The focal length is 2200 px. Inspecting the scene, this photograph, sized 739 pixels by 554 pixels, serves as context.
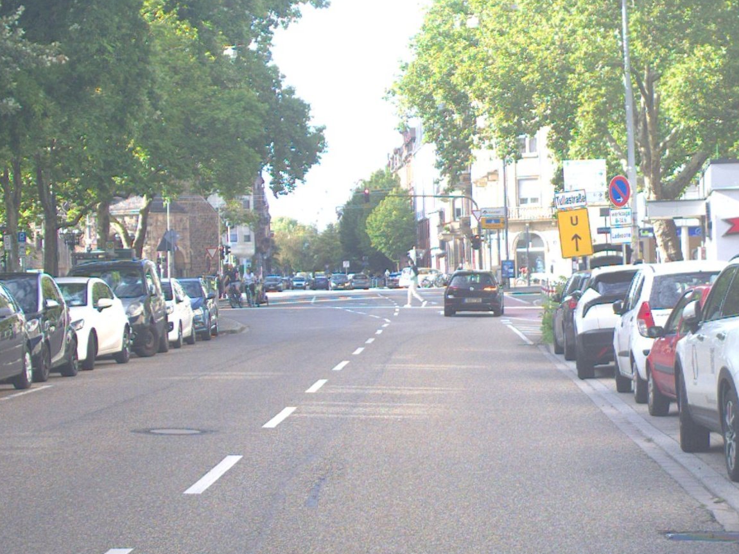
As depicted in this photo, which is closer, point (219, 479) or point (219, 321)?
point (219, 479)

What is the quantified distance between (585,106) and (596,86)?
3.15ft

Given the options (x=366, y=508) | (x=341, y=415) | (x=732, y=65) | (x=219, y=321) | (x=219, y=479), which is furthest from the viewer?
(x=732, y=65)

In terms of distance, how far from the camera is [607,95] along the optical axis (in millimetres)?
73312

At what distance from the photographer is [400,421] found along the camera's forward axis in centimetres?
2144

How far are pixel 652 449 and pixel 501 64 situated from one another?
57433 mm

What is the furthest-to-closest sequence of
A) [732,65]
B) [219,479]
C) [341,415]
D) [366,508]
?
[732,65]
[341,415]
[219,479]
[366,508]

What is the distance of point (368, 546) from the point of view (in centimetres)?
1194

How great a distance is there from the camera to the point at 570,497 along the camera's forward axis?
47.7 feet

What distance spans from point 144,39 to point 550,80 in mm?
29368

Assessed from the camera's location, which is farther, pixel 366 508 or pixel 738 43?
pixel 738 43

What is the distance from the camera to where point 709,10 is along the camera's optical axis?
78283mm

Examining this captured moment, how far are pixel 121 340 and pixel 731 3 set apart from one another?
143 ft

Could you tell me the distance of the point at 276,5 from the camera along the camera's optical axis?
47656 mm

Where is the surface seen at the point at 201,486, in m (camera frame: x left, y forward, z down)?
(1.14, 14.99, 1.42)

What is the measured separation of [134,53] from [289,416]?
2834 cm

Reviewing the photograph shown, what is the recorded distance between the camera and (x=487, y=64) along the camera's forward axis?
74.8 m

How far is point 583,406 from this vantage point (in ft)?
79.2

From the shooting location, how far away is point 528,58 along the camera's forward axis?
7554 cm

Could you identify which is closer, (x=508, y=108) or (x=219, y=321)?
(x=219, y=321)

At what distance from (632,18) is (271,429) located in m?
58.0

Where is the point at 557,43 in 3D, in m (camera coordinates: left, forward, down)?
(-6.44, 75.36, -7.93)

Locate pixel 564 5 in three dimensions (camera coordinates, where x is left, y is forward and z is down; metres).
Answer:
(-7.06, 79.73, -9.78)
